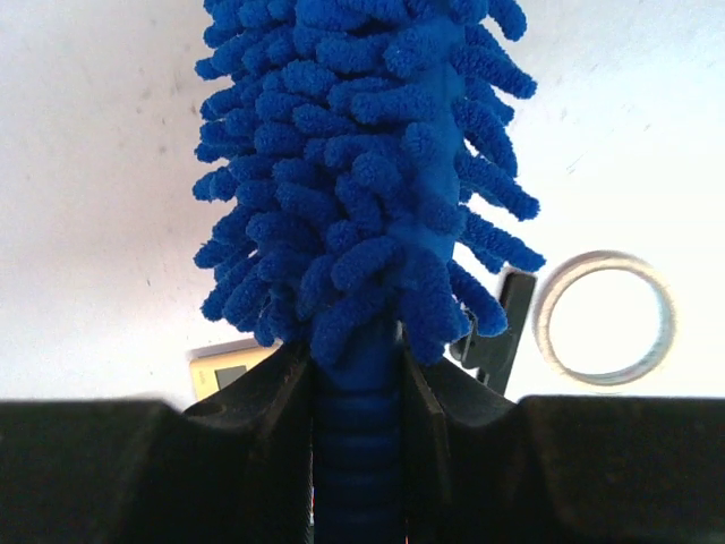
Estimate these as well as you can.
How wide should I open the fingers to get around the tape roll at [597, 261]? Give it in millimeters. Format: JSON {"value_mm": 95}
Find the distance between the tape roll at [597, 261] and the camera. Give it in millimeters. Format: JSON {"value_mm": 292}
